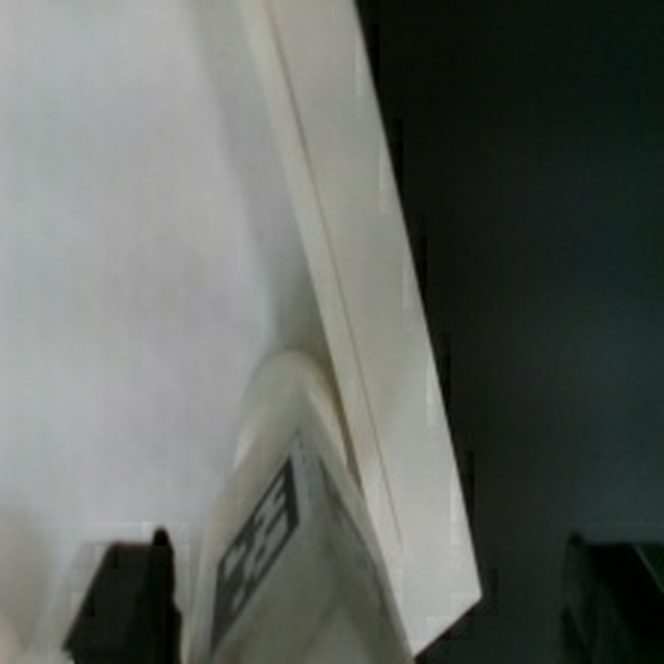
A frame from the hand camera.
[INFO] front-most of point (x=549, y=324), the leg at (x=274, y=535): leg at (x=274, y=535)
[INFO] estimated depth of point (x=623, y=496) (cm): 18
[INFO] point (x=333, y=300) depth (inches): 5
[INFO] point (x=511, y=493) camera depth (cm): 18
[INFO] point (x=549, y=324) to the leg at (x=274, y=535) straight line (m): 0.12
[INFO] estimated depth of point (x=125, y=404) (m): 0.15
